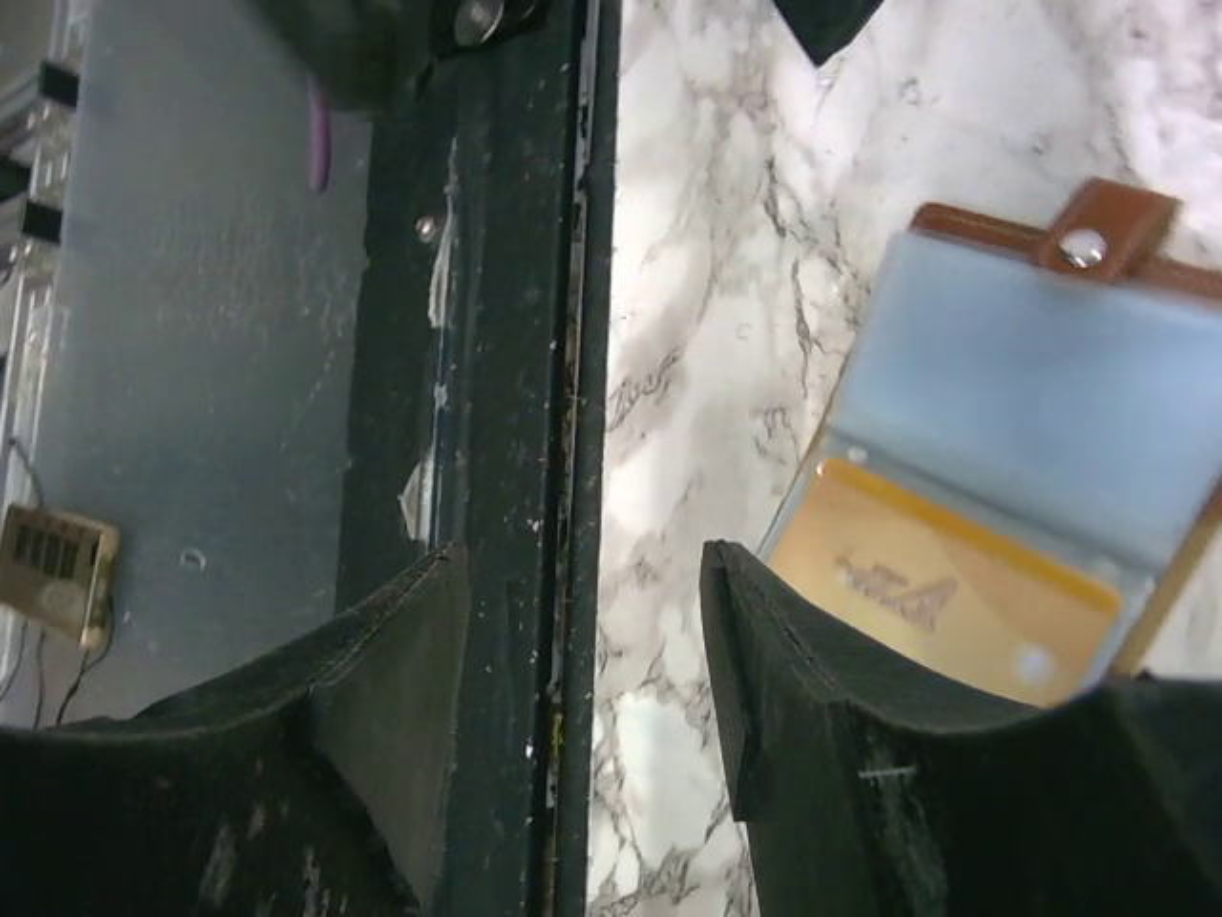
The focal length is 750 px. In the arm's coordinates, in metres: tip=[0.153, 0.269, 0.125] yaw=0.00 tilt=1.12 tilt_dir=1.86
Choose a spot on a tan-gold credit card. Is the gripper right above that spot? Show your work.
Tan-gold credit card: at (978, 606)
Spot straight below the gripper: (782, 572)
Gap right in the picture ≈ 0.060 m
Gap up in the picture ≈ -0.012 m
Picture right, in the arm's axes = (cos(yaw), sin(yaw)) = (cos(0.00), sin(0.00)) = (1.000, 0.000)
Picture up, in the arm's axes = (-sin(yaw), cos(yaw)) = (0.000, 1.000)
Move = gap right × picture right + gap up × picture up = 0.060 × (1.000, 0.000) + (-0.012) × (0.000, 1.000) = (0.060, -0.012) m
Target = tip + move = (0.153, 0.269) + (0.060, -0.012) = (0.213, 0.257) m
Distance to move = √(0.060² + (-0.012)²) = 0.061 m
Lined up (within 0.02 m)? 0.061 ≥ 0.02, so no
